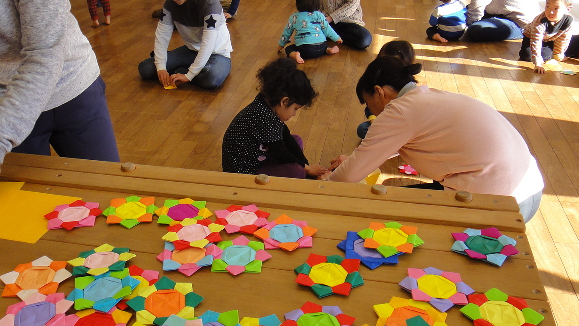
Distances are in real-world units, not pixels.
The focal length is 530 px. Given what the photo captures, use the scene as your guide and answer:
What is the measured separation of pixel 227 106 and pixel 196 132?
1.32 ft

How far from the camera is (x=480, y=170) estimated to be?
1560mm

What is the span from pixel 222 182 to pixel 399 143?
673 mm

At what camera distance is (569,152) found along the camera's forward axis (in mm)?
2563

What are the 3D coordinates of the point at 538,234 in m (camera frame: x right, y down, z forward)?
(0.90, 0.26, 1.97)

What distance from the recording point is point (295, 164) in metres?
2.17

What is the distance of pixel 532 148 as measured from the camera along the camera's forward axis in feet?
8.53

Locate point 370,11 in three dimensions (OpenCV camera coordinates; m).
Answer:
(0.78, -1.47, 5.16)

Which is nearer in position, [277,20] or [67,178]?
[67,178]

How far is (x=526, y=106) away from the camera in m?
3.09

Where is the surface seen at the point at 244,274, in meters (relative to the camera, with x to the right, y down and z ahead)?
(-0.08, 0.19, 0.90)

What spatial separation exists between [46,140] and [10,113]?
0.42m

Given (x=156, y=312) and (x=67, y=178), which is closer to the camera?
(x=156, y=312)

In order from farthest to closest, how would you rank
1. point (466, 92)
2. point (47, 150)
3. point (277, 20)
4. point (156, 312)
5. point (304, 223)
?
point (277, 20), point (466, 92), point (47, 150), point (304, 223), point (156, 312)

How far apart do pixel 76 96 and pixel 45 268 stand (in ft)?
1.93

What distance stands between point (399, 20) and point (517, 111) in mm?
2166

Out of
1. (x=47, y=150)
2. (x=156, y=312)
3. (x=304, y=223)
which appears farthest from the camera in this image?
(x=47, y=150)

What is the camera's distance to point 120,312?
81 centimetres

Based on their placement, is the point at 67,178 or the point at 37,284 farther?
the point at 67,178

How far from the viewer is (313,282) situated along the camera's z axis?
0.87 metres

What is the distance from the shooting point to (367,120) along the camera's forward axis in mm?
2870

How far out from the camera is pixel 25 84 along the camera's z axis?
41.2 inches

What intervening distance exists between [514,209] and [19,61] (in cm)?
111
